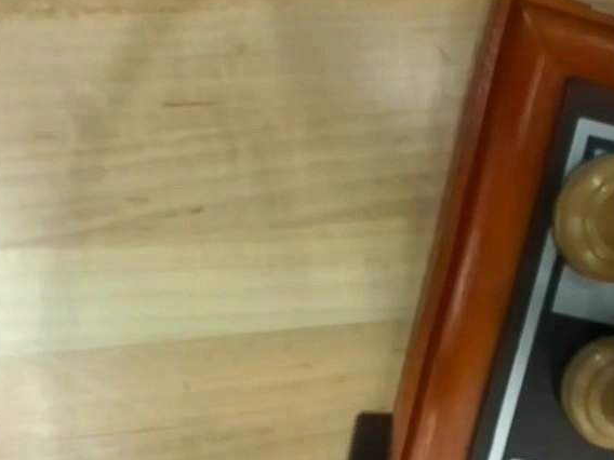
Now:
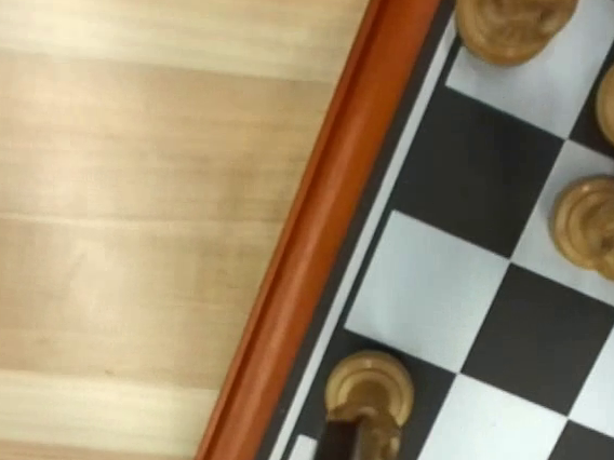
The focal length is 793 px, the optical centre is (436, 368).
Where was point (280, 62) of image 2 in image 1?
[337, 307]
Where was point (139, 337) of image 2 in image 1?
out of view
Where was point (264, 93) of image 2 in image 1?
[323, 345]
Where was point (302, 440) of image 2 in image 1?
out of view
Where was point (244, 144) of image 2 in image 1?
[309, 406]
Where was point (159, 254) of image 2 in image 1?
out of view
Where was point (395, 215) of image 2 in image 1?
out of view
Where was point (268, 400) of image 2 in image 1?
out of view
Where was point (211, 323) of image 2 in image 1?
out of view
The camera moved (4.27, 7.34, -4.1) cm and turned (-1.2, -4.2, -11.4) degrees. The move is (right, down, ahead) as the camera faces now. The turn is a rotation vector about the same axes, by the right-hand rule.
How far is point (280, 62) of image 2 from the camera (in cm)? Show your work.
Same point in image 1: (337, 307)
Lens distortion: small
Corrected for the turn = (337, 307) rotated by (1.2, 4.2, 11.4) degrees = (411, 278)
Parallax in y = 278 - 62 = 216 px
Pixels from centre = 278 - 368 = -90 px
Depth = (focal length × move down - pixels from centre × move ahead) / parallax = (793 × 7.34 - (-90) × (-4.1)) / 216 = (5820.62 - 369) / 216 = 5451.62 / 216 = 25.2 cm
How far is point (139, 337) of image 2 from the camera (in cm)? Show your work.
Same point in image 1: out of view, so can't triangulate
Depth by eye ≈ 27.5 cm
